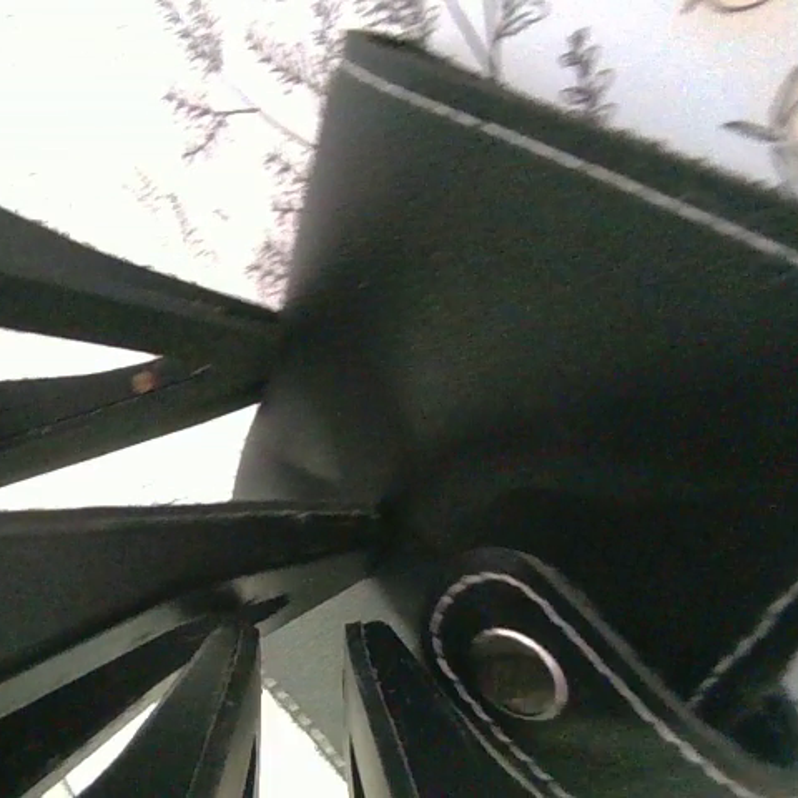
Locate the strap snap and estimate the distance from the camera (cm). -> 517,669, 7.2 centimetres
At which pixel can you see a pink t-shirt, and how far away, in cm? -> There isn't a pink t-shirt in this view.
